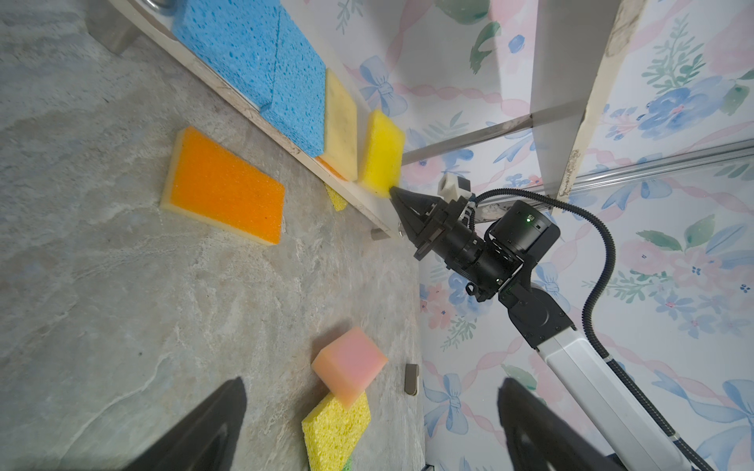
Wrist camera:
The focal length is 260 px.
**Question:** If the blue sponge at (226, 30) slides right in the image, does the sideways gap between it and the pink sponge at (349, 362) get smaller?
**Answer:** Yes

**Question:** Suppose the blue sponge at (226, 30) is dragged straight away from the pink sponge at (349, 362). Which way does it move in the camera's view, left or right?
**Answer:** Left

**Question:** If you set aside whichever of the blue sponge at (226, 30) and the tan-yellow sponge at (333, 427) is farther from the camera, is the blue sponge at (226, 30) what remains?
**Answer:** Yes

